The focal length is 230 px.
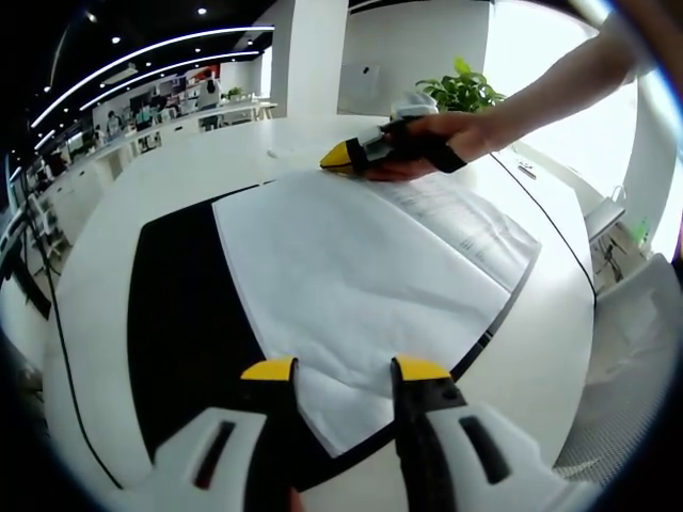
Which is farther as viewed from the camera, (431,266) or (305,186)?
(305,186)

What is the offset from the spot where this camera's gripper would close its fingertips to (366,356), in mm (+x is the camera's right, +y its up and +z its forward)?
(10, -3, 11)

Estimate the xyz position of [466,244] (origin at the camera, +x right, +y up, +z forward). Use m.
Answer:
(0.128, 0.011, 0.211)

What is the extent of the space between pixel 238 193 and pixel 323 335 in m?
0.229

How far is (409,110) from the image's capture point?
266 millimetres

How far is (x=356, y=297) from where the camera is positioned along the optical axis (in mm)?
161

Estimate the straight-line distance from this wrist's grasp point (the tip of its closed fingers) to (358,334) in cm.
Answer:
2.5

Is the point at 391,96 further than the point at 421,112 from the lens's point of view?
Yes

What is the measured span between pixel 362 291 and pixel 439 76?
2.944m

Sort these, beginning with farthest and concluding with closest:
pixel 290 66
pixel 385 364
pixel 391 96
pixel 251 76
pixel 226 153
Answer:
pixel 251 76
pixel 391 96
pixel 290 66
pixel 226 153
pixel 385 364

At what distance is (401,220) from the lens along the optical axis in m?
0.234

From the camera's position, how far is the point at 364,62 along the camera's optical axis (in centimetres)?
242.6

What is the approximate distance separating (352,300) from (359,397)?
0.069 meters

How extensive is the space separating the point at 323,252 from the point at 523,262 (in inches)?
8.87

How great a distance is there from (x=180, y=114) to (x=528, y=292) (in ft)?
11.910

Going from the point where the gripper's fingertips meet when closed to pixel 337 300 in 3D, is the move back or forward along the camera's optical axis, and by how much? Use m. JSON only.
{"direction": "forward", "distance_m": 0.042}

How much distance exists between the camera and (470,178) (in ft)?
1.364

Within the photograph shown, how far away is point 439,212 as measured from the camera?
25.5 centimetres

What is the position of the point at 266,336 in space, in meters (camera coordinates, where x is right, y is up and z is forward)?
(-0.050, -0.052, 0.132)

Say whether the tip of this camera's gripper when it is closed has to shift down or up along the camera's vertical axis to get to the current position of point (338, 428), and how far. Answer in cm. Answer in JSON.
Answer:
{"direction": "down", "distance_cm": 3.3}

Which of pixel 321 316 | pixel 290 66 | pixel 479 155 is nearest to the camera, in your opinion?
pixel 321 316

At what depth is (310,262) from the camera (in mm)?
184

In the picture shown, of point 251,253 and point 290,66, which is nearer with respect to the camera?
point 251,253

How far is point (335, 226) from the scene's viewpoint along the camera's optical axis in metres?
0.221

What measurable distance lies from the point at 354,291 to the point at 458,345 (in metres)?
0.085

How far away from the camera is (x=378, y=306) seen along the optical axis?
0.155m

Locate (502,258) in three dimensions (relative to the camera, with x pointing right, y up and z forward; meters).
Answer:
(0.170, -0.003, 0.201)
